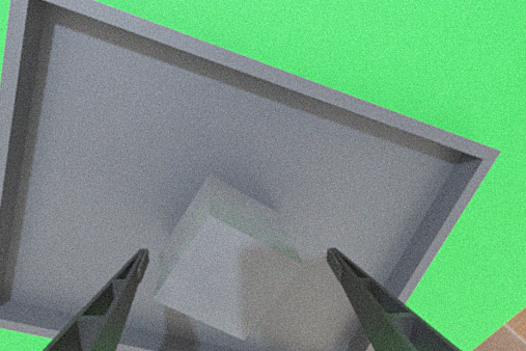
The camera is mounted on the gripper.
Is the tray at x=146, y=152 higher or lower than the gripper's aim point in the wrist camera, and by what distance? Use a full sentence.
For the arm to point straight at the tray, its up/down shift in the gripper's own frame is 5.3 cm up.
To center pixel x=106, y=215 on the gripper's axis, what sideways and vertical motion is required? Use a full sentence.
The alignment correction needed for pixel x=106, y=215 in the end effector's frame is 7.9 cm left and 1.4 cm up.
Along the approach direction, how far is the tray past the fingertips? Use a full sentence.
In the gripper's forward direction, the gap from the tips to the tray measures 2.1 cm.
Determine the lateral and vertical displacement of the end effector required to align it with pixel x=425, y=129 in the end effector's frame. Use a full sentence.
Aligning the claw with pixel x=425, y=129 in the gripper's own frame takes 10.0 cm right and 6.8 cm up.
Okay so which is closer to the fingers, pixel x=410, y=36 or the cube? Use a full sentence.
Of pixel x=410, y=36 and the cube, the fingers are closer to the cube.
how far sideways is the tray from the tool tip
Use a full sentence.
The left-right offset of the tray with respect to the end effector is 5.2 cm left.
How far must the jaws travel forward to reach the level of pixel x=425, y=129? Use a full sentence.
Along the tool axis, pixel x=425, y=129 sits beyond the tool tip by 1.2 cm.
